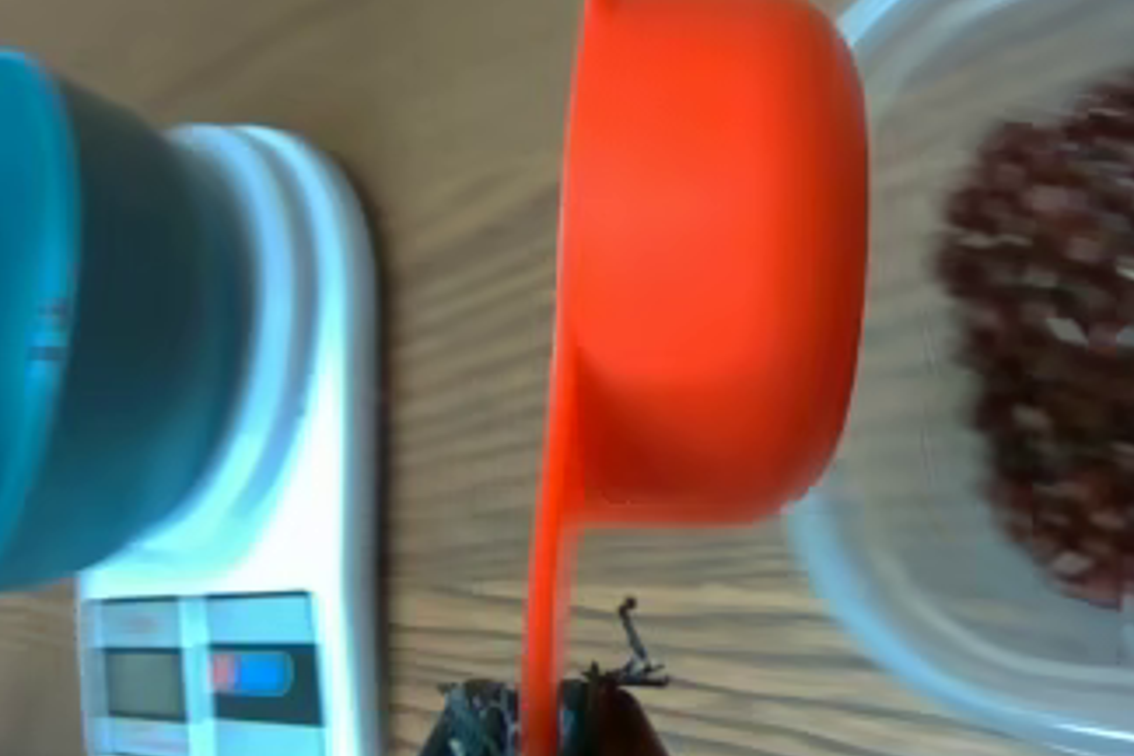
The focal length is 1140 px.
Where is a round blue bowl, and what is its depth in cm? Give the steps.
Pixel: (75, 432)
Opposite edges: (15, 586), (85, 94)
Size in the image = sqrt((85 - 15)^2 + (586 - 94)^2) = 497 px
Physical size ≈ 13.5 cm
Depth = focal length * physical size / size in the image = 1140 * 13.5 / 497 = 31.0 cm
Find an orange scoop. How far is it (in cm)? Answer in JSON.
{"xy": [712, 169], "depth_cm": 10.0}
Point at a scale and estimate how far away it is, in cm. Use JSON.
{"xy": [229, 694], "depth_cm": 35.7}
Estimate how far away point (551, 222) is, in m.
0.318
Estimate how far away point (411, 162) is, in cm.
36.6
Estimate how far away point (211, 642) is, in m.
0.364
